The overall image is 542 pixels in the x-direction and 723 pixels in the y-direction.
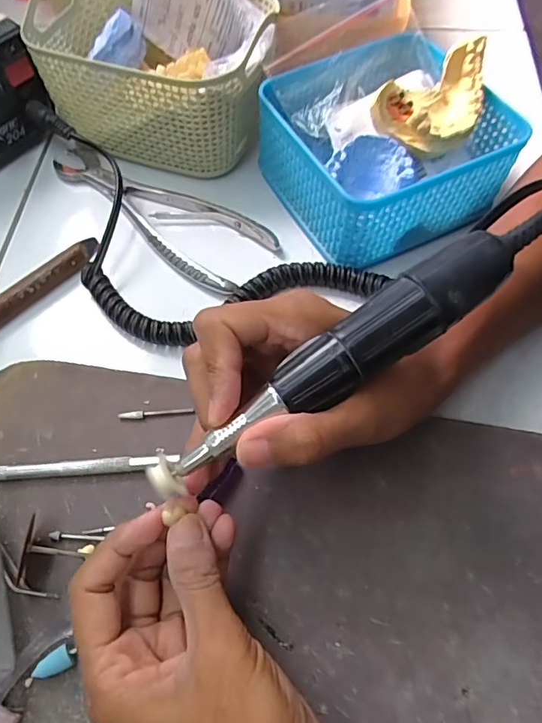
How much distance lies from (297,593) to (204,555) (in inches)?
2.66

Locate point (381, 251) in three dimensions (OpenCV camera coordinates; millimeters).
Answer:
(68, -70, 345)

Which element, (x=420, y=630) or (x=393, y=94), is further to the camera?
(x=393, y=94)

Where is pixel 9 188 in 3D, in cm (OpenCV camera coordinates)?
(-20.6, -13.3, 38.2)

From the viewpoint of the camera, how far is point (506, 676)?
0.774ft

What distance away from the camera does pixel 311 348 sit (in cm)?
21.2

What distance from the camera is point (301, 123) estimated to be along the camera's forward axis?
358mm

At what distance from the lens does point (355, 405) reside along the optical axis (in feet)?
0.698

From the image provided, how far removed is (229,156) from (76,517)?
269 mm

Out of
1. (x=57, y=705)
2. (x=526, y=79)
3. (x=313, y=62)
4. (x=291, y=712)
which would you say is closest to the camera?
(x=291, y=712)

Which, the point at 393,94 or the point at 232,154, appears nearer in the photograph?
the point at 393,94

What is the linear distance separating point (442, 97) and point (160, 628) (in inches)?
13.82

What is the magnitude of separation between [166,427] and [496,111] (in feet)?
0.943

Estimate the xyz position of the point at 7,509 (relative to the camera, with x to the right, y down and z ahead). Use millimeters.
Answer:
(-146, 81, 261)

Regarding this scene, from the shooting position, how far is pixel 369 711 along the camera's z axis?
0.225 meters

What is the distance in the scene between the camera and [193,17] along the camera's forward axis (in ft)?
1.296

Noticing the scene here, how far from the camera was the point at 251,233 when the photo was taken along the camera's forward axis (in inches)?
14.24

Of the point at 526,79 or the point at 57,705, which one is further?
the point at 526,79

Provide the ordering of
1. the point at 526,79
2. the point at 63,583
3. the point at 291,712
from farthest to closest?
the point at 526,79 > the point at 63,583 > the point at 291,712

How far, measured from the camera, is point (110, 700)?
0.583 feet

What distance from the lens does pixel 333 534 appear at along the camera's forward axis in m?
0.264

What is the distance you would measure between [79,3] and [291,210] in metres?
0.237

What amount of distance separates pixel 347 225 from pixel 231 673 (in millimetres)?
245
